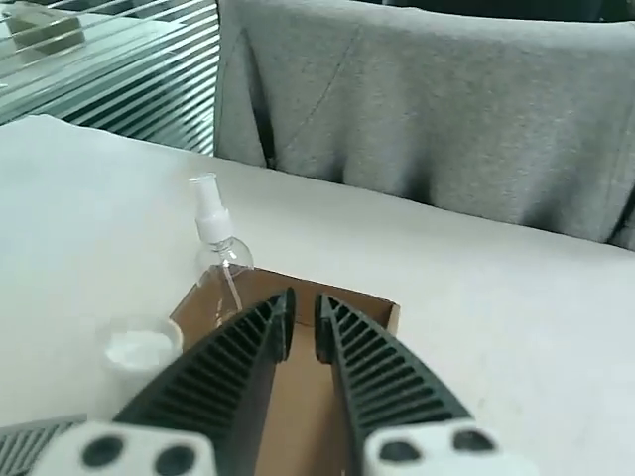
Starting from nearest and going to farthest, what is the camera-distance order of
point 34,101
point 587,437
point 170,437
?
point 170,437, point 587,437, point 34,101

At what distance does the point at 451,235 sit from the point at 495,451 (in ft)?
1.35

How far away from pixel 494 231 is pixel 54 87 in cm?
78.7

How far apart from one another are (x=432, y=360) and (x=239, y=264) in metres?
0.17

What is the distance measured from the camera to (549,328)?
373 mm

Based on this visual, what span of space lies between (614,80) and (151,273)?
438 millimetres

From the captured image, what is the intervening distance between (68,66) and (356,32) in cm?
69.0

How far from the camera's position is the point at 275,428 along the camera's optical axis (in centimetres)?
31.5

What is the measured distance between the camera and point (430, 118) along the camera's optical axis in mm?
438

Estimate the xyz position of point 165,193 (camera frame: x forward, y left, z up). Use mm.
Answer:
(548, 197, 54)

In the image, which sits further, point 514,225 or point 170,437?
point 514,225

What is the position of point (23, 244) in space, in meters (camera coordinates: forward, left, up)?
(0.475, 0.321, -0.006)

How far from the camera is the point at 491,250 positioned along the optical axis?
450mm

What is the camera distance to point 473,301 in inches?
15.70

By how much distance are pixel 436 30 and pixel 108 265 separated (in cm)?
38.0

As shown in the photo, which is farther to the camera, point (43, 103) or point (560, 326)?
point (43, 103)

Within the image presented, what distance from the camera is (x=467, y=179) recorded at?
0.47 meters

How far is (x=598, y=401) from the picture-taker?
322 millimetres

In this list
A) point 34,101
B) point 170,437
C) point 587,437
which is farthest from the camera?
point 34,101

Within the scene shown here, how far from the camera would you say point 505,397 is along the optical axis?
1.074ft

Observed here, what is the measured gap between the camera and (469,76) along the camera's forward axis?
0.39m

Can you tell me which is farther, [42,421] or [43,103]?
[43,103]

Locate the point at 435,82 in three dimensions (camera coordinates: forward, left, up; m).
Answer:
(0.408, -0.099, 0.142)
